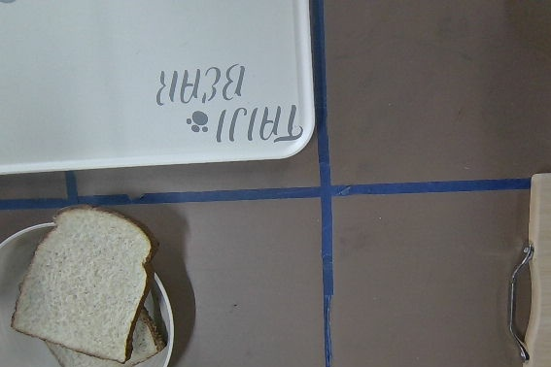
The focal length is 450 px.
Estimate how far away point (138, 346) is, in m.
0.436
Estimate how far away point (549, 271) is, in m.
0.413
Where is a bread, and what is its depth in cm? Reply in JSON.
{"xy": [86, 281], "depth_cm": 40.2}
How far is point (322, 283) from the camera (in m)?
0.440
